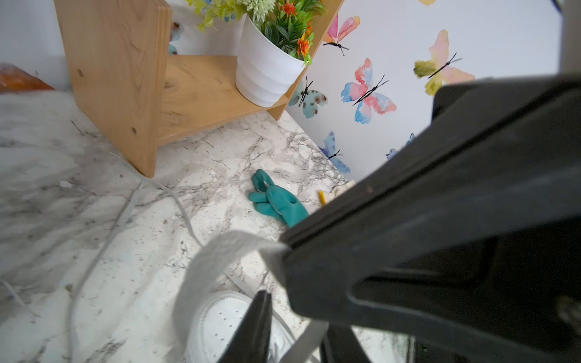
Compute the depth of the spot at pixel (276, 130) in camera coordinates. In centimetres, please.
54.5 centimetres.

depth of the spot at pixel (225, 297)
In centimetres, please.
23.5 centimetres.

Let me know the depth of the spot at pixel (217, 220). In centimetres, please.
32.6 centimetres.

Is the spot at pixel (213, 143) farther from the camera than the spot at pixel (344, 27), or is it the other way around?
The spot at pixel (344, 27).

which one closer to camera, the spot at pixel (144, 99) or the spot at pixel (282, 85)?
The spot at pixel (144, 99).

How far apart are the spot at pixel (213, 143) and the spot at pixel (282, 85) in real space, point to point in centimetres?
17.1 centimetres.

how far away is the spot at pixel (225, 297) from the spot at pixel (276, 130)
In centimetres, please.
40.5 centimetres.

